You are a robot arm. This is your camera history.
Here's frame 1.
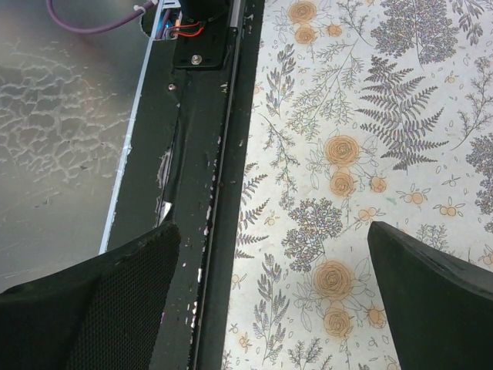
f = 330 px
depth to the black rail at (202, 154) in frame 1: 17 inches
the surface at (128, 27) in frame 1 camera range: 20 inches
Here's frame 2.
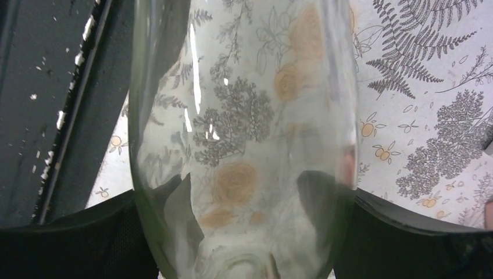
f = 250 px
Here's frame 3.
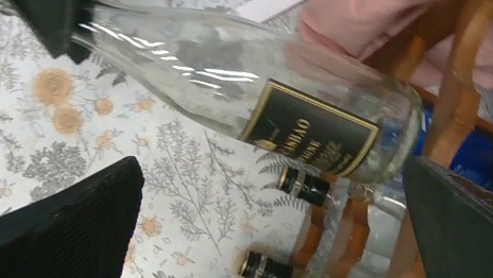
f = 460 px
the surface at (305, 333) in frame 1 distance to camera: 13 inches
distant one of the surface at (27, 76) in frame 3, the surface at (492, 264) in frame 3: the surface at (27, 76) in frame 3
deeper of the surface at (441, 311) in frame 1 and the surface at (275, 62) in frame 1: the surface at (275, 62) in frame 1
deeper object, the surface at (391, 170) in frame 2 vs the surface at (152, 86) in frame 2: the surface at (391, 170) in frame 2
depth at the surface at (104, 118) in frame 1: 19 inches
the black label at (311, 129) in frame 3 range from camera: 12 inches
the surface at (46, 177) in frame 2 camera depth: 8 inches
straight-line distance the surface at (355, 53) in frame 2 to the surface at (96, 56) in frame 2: 8 inches
